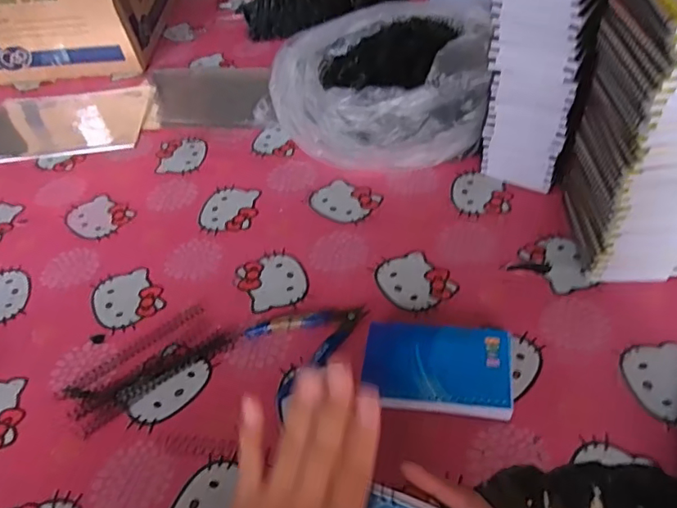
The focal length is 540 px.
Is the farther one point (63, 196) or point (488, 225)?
point (63, 196)

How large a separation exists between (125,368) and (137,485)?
0.12m

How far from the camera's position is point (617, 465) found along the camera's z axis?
0.42m

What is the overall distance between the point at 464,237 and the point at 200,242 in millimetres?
320

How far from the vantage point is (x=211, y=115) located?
52.88 inches

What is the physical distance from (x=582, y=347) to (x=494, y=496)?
172 mm

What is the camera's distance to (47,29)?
37.29 inches

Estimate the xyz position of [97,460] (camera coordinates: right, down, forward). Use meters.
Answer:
(-0.213, 0.184, 0.489)

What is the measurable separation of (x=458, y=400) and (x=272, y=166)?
434mm

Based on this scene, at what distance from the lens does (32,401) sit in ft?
1.77

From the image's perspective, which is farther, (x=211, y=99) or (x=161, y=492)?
(x=211, y=99)

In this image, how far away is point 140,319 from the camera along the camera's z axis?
592 mm

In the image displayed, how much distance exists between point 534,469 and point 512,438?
0.097 ft

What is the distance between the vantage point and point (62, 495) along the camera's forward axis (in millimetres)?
468

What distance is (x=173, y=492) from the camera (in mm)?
459

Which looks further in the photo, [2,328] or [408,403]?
[2,328]

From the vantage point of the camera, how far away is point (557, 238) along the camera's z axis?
0.60 meters

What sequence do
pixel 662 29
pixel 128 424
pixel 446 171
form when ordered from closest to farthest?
pixel 662 29
pixel 128 424
pixel 446 171

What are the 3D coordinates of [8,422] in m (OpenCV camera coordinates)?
(-0.311, 0.160, 0.526)

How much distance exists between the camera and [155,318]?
0.59 metres

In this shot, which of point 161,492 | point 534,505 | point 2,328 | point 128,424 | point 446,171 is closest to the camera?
point 534,505

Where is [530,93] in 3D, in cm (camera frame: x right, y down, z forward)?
(21.0, -17.4, 57.5)

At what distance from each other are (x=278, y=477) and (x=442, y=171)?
0.49 metres
